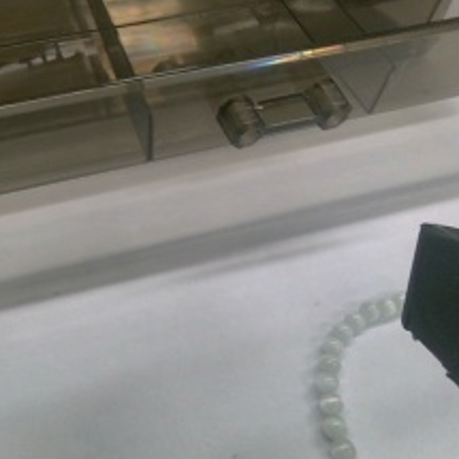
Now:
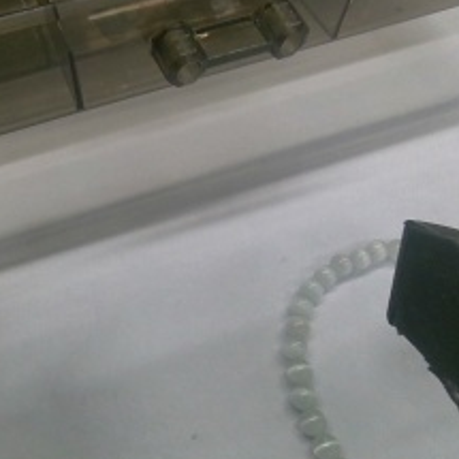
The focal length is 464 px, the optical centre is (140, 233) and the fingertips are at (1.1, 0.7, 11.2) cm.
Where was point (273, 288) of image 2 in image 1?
[307, 328]
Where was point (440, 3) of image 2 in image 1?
out of view
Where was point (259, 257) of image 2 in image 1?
[295, 299]
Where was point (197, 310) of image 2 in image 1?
[239, 343]
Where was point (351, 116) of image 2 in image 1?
[380, 179]
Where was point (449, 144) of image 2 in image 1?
out of view
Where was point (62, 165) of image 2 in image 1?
[119, 205]
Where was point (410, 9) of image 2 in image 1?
[436, 92]
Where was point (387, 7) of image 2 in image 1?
[416, 89]
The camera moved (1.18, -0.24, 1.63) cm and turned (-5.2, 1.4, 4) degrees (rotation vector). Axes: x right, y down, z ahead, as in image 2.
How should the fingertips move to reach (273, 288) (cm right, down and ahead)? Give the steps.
In image 1: (307, 328)
Lens distortion: small
Without the rotation = (307, 328) rotated by (5.2, -1.4, -4) degrees = (297, 273)
Parallax in x = 297 - 273 = 24 px
Pixels from centre = 297 - 140 = 157 px
Depth = (focal length * move right - pixels from centre * move ahead) / parallax = (464 * 1.18 - 157 * 1.63) / 24 = (547.52 - 255.91) / 24 = 291.61 / 24 = 12.2 cm
Right of the camera = (x - centre x) * depth / focal length = (273 - 140) * 12.2 / 464 = 3.5 cm
Down from the camera = (y - centre y) * depth / focal length = (288 - 233) * 12.2 / 464 = 1.4 cm
Offset = (right, down, depth) - fingertips = (3.5, 1.4, 12.2) - (1.1, 0.7, 11.2) = (2.4, 0.7, 1.0) cm
Is that point where the fingertips would close? maybe
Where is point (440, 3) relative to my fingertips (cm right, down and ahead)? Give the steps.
In image 1: out of view, so can't triangulate
Estimated depth ~ 12.4 cm
Right of the camera = (x - centre x) * depth / focal length = (440 - 140) * 12.4 / 464 = 8.0 cm
Down from the camera = (y - centre y) * depth / focal length = (3 - 233) * 12.4 / 464 = -6.1 cm
Offset = (right, down, depth) - fingertips = (8.0, -6.1, 12.4) - (1.1, 0.7, 11.2) = (6.9, -6.8, 1.2) cm
Is that point where the fingertips would close? no
